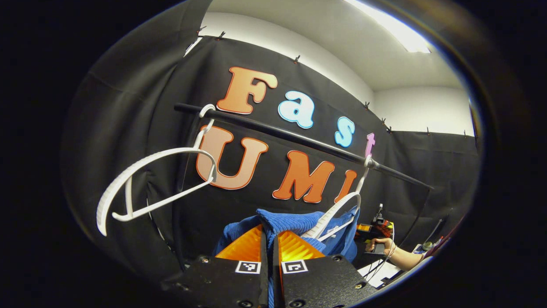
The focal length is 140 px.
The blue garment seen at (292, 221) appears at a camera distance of 4.9 inches.
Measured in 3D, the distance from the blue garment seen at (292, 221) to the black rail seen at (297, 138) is 6.2 inches.
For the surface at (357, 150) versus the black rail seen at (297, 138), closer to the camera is the black rail seen at (297, 138).
